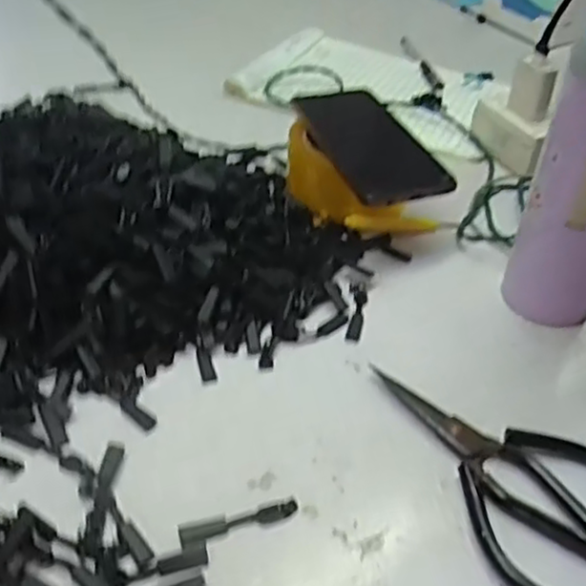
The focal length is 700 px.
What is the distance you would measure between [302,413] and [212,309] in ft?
0.285

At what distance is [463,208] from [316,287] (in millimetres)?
173

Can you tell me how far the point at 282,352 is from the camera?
45.1cm

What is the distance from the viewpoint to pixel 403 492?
37.7cm

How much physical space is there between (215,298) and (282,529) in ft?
0.492

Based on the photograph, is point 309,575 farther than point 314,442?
No

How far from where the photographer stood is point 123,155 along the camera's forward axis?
0.448 m

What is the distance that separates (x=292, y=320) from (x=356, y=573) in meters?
0.171

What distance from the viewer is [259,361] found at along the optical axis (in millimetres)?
443

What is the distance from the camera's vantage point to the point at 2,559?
33.4cm

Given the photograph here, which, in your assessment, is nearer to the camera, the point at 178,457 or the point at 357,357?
the point at 178,457

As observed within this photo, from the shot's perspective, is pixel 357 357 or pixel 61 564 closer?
pixel 61 564

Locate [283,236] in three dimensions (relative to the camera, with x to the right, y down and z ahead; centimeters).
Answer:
(-0.7, -4.2, 50.9)

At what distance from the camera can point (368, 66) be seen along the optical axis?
785 mm

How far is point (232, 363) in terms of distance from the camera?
0.443 m

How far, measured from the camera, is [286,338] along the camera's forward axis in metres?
0.459

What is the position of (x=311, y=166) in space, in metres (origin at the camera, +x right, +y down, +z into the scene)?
(0.015, -0.099, 0.544)

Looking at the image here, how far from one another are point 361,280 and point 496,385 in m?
0.121

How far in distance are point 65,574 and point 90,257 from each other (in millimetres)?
175

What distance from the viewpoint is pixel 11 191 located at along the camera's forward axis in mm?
429

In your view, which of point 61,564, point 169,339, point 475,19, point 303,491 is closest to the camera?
point 61,564

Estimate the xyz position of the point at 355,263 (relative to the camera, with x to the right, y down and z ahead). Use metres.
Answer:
(0.046, -0.021, 0.512)

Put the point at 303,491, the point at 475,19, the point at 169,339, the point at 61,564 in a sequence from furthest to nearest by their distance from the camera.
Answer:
1. the point at 475,19
2. the point at 169,339
3. the point at 303,491
4. the point at 61,564
